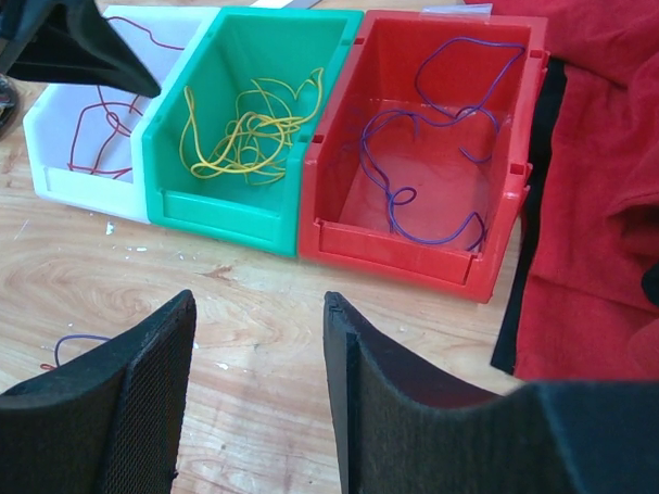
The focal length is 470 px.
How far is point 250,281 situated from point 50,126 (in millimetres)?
212

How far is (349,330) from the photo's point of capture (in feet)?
0.36

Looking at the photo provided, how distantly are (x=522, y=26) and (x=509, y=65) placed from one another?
27mm

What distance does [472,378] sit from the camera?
11.22 inches

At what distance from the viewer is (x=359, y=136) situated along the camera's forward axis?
0.36 metres

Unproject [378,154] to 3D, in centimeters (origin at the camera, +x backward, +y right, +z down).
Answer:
(-37.0, 3.7, -7.2)

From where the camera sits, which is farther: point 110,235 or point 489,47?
point 110,235

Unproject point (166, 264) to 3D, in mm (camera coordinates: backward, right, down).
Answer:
(-354, -128, 14)

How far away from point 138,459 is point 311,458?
20.8cm

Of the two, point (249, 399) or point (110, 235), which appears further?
point (110, 235)

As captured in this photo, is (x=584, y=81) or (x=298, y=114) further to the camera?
(x=298, y=114)

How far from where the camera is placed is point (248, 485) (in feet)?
0.89

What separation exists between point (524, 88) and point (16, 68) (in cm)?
27.5

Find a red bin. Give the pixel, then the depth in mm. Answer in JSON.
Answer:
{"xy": [345, 160], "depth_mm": 330}

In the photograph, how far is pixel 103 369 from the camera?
0.08 m

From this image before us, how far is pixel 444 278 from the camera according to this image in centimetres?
28.2

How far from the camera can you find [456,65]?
1.134 ft

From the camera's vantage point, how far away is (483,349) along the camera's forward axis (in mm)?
292
